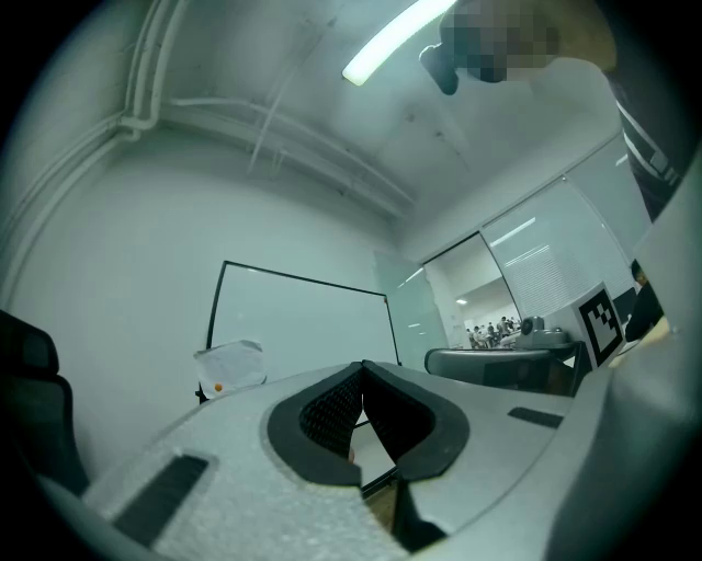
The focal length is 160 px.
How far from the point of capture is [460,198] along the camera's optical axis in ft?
6.591

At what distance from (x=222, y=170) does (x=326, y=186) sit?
139.9 centimetres

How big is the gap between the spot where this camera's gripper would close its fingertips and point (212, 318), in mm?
819

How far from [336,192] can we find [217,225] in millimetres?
1760

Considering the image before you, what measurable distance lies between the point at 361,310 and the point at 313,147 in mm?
2108

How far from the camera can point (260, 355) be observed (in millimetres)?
654

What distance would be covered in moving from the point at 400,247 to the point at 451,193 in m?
1.145

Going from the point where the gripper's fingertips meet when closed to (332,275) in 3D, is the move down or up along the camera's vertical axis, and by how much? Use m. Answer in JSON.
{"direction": "up", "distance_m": 0.099}

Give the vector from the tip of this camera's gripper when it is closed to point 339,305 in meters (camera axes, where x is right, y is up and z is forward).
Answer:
(-0.116, -0.113, 0.978)

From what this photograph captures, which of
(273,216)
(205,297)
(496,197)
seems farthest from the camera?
(496,197)

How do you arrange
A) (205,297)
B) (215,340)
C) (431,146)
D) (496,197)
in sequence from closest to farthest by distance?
(215,340) < (205,297) < (496,197) < (431,146)

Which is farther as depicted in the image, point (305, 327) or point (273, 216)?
point (273, 216)

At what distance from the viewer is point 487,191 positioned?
1.717 m

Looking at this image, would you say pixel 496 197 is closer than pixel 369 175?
Yes

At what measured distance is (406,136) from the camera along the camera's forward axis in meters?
1.754

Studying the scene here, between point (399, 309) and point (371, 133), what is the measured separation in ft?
7.201

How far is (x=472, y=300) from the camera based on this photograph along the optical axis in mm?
1886

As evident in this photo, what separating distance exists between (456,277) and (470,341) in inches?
33.12

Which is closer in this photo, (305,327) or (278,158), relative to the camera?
(305,327)

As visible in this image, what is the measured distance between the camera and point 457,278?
2.011 m

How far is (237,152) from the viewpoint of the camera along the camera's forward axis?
1453 millimetres

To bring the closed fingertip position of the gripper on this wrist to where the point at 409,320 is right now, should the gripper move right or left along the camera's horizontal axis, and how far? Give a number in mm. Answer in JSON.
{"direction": "right", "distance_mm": 532}

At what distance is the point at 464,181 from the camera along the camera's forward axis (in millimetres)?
1957

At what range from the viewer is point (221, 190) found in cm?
117.6

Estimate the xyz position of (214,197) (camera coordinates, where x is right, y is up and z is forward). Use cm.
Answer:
(-124.5, 73.0, 111.1)

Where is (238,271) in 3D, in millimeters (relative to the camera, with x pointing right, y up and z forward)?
(-611, 48, 761)

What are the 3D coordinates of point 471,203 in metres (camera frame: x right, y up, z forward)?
(1.584, 1.062, 1.890)
